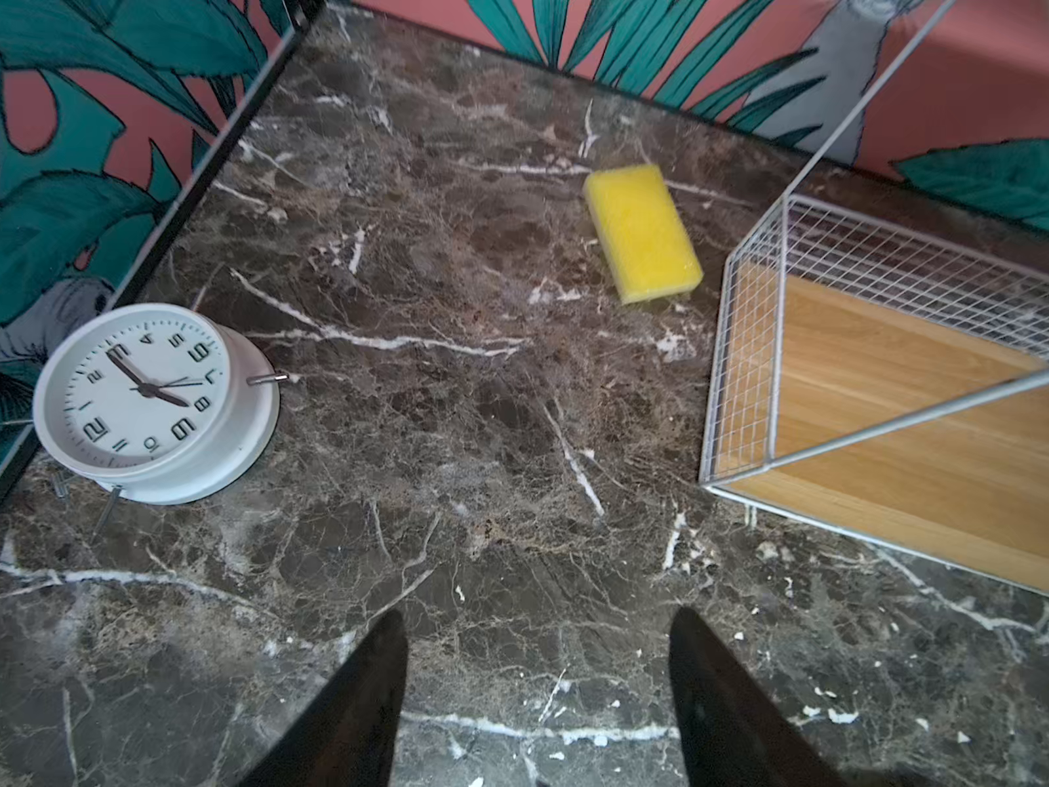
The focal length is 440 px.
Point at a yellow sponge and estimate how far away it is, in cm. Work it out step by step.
Position in the image: (644, 237)
Edge pixels: (618, 168), (665, 296)
Apparent size = √((665 − 618)² + (296 − 168)²) = 136 px
Physical size ≈ 11.8 cm
Distance = focal length × physical size ÷ apparent size = 440 × 11.8 ÷ 136 = 38.2 cm
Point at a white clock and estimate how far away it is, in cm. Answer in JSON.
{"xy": [148, 402], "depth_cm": 26.1}
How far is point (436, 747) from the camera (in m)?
0.260
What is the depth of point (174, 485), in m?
0.265
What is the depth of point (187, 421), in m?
0.259
